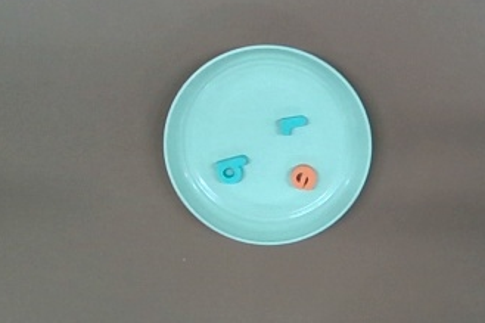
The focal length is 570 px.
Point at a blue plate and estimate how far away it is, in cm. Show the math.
Pixel: (269, 133)
Edge pixels: (164, 145), (370, 145)
Size in pixels = 370 - 164 = 206 px
Real size ~ 19.8 cm
Depth = focal length * real size / size in pixels = 570 * 19.8 / 206 = 54.8 cm
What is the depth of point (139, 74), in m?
0.55
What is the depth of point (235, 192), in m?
0.58
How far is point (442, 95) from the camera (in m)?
0.56
